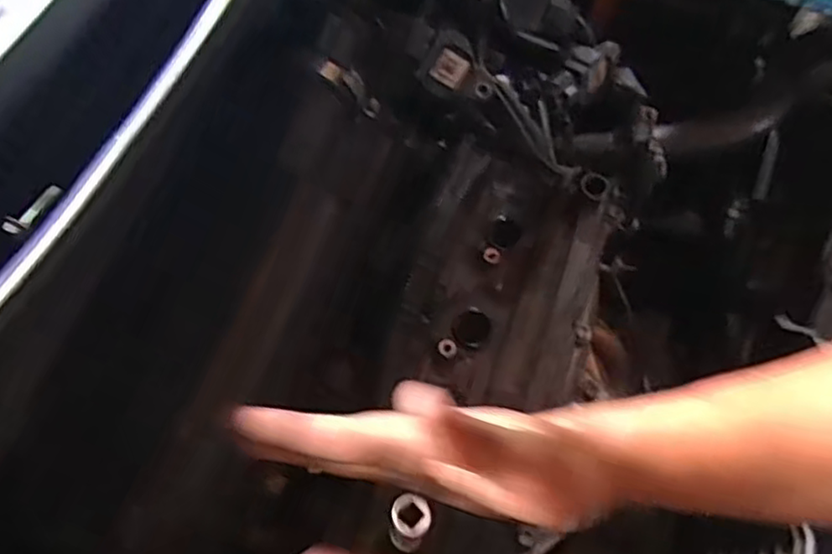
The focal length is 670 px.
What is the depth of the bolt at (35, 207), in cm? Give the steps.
Opposite edges: (5, 232), (63, 190)
Actual span ≈ 3.1 cm
Apparent span = √((63 − 5)² + (232 − 190)²) = 72 px
Depth = focal length × actual span / apparent span = 670 × 3.1 / 72 = 28.8 cm
